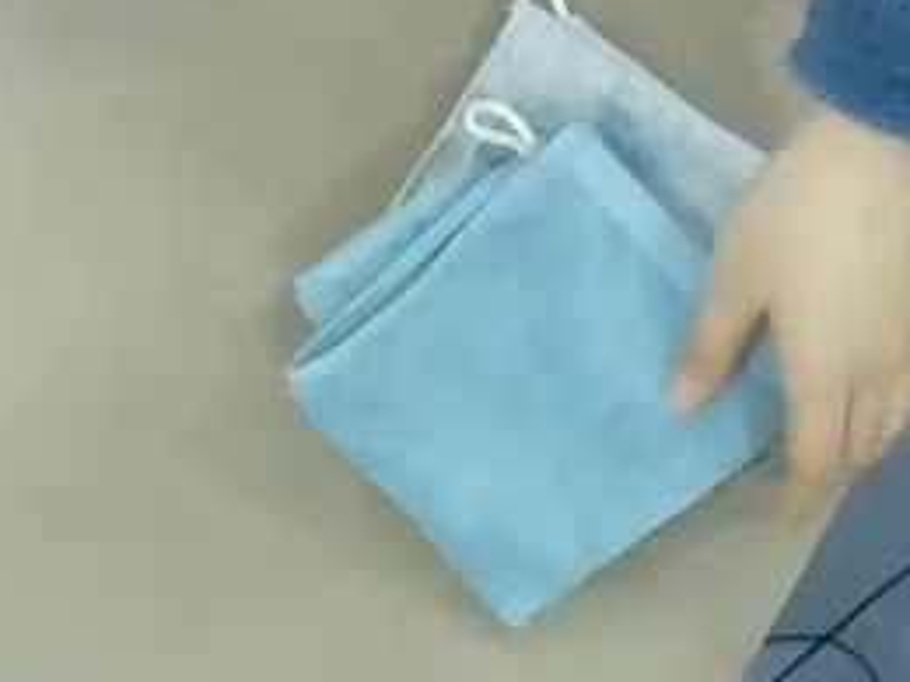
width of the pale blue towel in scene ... 0.17 m
